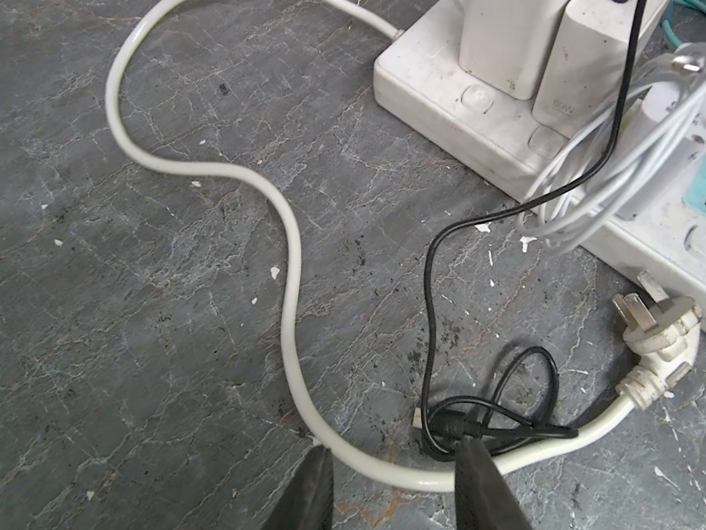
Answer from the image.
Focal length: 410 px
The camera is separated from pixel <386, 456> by 18.3 cm.
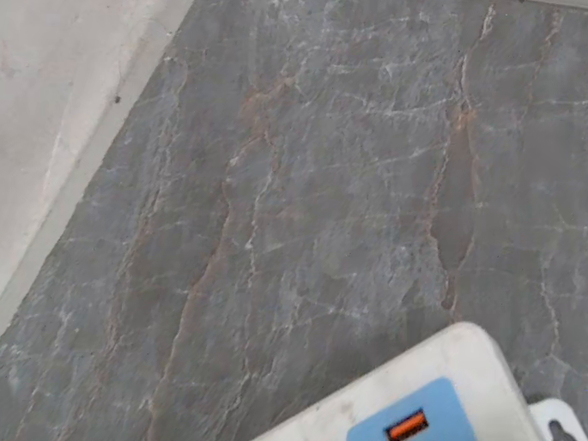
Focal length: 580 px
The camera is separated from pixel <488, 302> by 18.6 cm.
